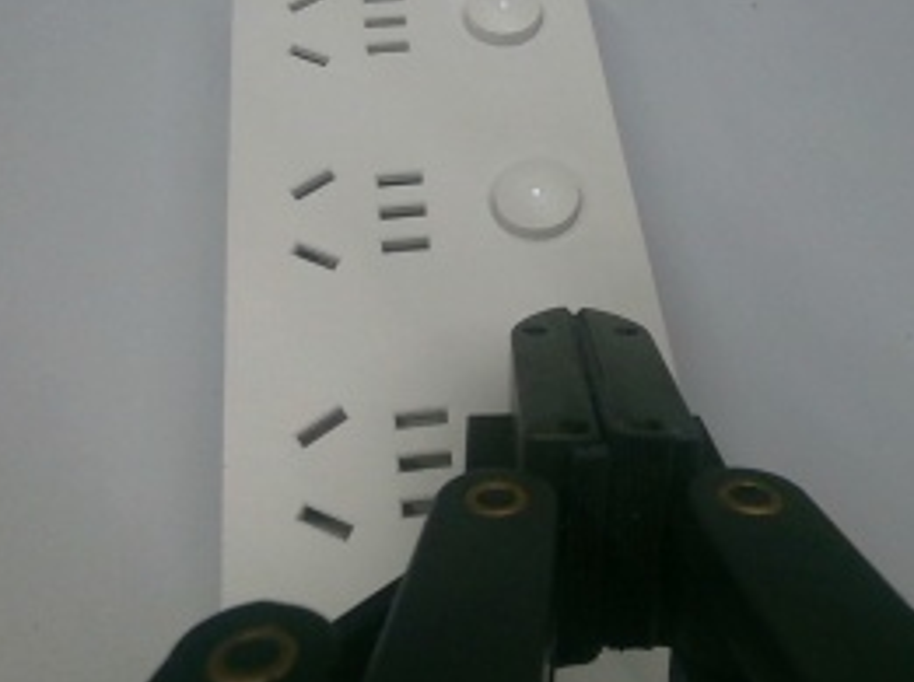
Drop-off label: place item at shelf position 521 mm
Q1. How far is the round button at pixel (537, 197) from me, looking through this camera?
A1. Approx. 12.6 cm.

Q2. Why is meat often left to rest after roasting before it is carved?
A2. Resting helps the meat keep its juices when it is cut.

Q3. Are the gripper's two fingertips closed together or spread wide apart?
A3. The two fingertips are closed together.

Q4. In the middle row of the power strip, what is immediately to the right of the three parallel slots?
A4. A round white button

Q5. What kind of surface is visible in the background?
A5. A plain, pale greyish surface

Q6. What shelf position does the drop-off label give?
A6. The label gives a shelf position of 521 mm.

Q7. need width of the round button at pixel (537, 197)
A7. Approx. 1.4 cm.

